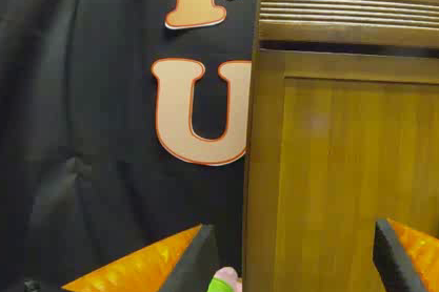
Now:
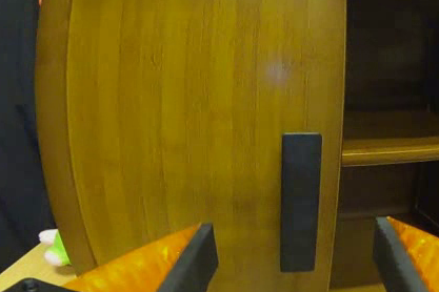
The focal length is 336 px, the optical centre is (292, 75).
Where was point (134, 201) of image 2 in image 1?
[324, 262]
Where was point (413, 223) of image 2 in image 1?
out of view
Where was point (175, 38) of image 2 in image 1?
[373, 144]
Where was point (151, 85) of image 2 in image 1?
[352, 178]
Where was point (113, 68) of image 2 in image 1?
[322, 166]
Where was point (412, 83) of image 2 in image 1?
out of view
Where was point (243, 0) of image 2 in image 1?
[422, 115]
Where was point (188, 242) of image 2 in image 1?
on the gripper
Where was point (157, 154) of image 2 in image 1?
[351, 228]
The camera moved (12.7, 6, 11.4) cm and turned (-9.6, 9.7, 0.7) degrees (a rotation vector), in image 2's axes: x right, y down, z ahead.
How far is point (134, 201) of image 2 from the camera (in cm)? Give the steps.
Match in image 1: (324, 262)
Lens distortion: too large to triangulate
Depth by eye ≈ 27.1 cm
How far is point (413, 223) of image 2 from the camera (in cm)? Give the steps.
Match in image 1: out of view, so can't triangulate
Depth by eye ≈ 60.6 cm
